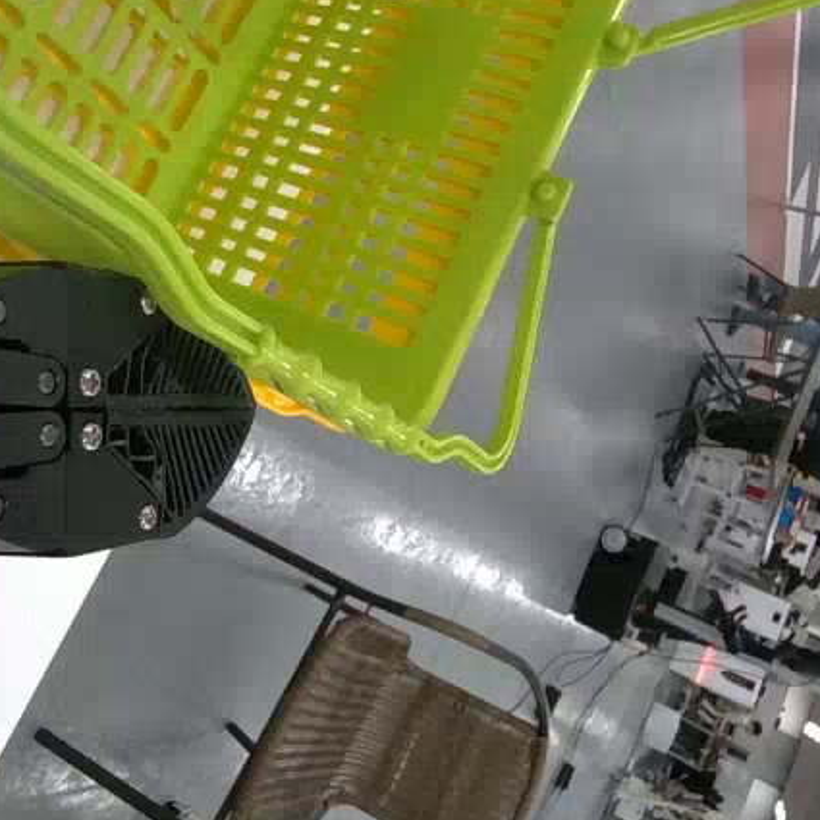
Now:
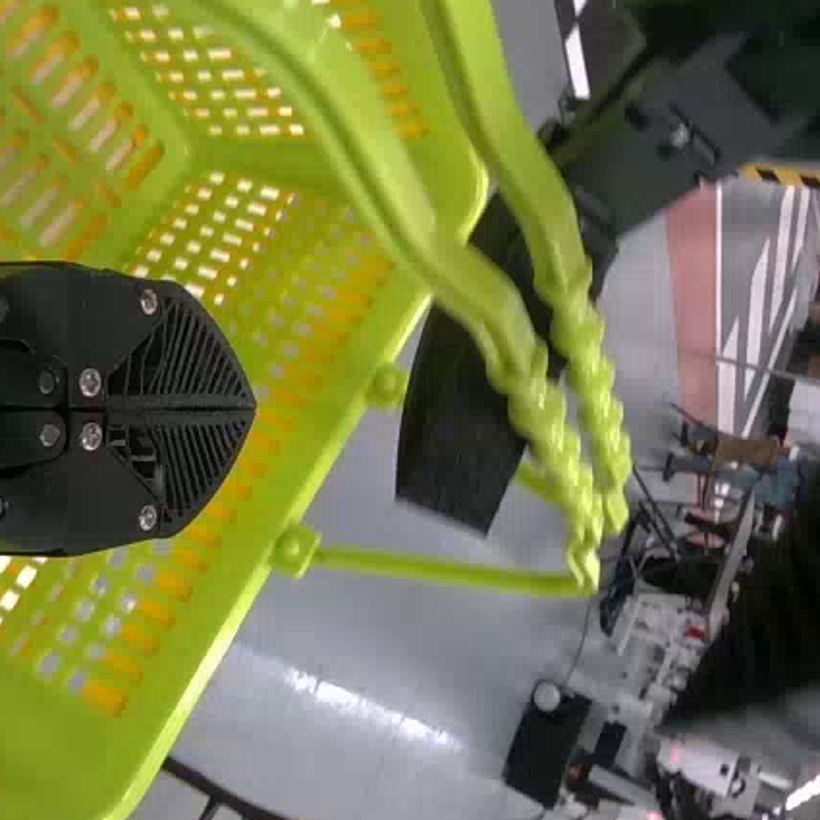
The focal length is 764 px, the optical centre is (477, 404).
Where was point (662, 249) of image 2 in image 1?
[736, 93]
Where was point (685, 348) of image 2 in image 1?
[754, 197]
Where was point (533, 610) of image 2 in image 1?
[601, 458]
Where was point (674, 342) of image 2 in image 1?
[743, 189]
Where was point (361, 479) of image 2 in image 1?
hidden
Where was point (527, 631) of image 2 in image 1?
[595, 478]
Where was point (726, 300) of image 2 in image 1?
[798, 146]
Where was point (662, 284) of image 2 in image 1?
[734, 125]
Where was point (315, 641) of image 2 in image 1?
[406, 473]
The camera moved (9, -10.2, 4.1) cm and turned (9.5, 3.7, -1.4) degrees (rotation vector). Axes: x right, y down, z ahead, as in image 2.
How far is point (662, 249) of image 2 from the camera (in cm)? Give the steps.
In image 1: (736, 93)
Lens distortion: small
Corrected for the turn = (736, 93) rotated by (-9.5, -3.7, 1.4) degrees = (676, 242)
Shift in x = 676 - 662 = 14 px
Pixels from centre = 676 - 477 = 199 px
Depth = (focal length × move right - pixels from centre × move ahead) / shift = (764 × 9 - 199 × 4.1) / 14 = (6876 - 815.9) / 14 = 6060.1 / 14 = 432.9 cm
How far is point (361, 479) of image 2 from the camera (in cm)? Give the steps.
In image 1: hidden, so can't triangulate
Estimated depth ≈ 209.2 cm
